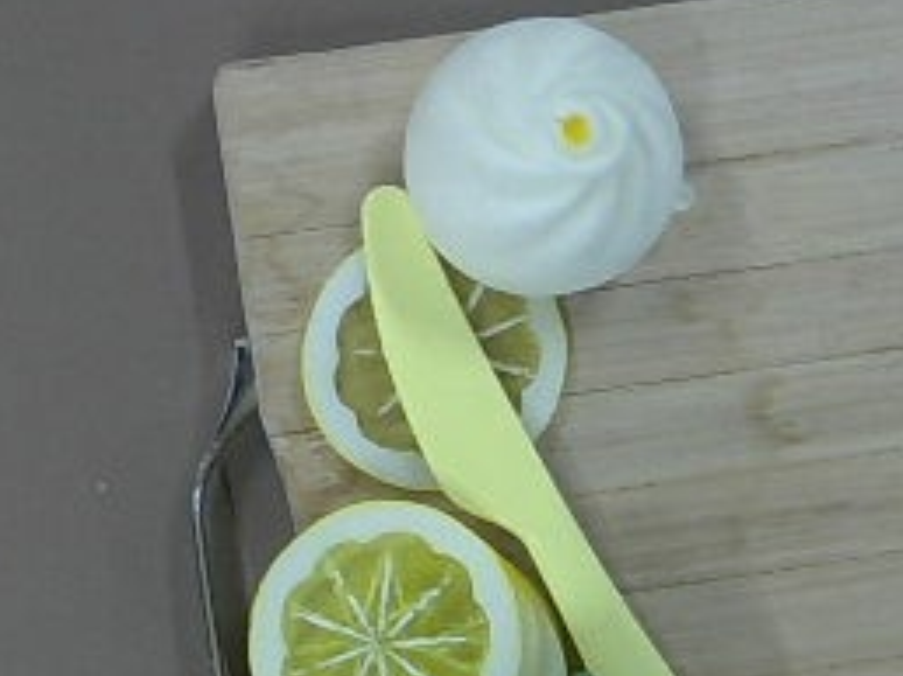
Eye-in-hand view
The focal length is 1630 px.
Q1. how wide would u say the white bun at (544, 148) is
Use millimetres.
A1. Best guess: 58 mm.

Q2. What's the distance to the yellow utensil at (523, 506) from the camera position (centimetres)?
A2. Around 35.1 cm.

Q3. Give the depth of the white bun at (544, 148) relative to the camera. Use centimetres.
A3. Its depth is about 33.0 cm.

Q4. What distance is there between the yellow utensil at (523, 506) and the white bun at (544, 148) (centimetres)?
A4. 7.8 cm or so.

